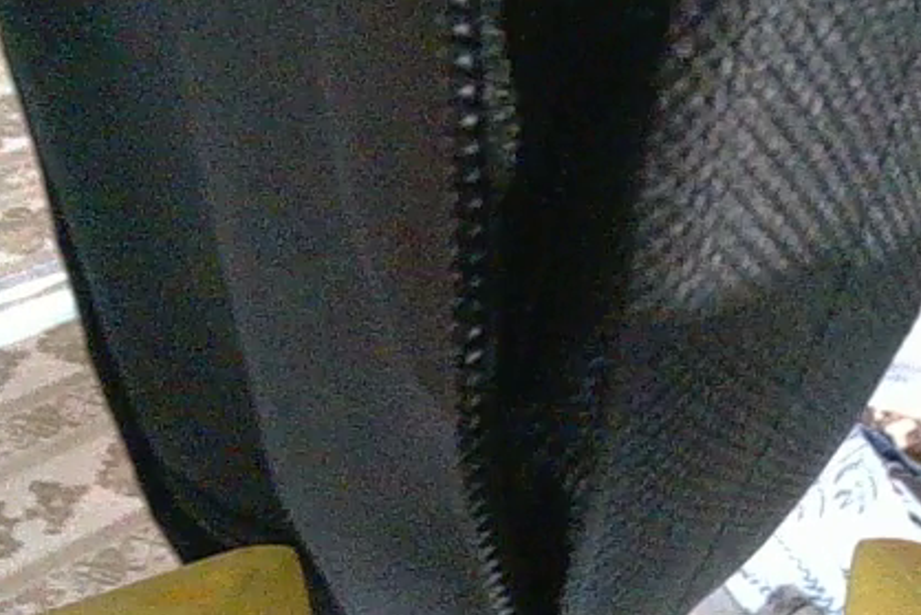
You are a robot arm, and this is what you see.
Where should a highlight box go to cover the bag at pixel <600, 153>, left or right?
Right

Suppose the bag at pixel <600, 153> and a cup placed at the exact middle of the image trade positions. Which way does the cup travel, left or right?
Right

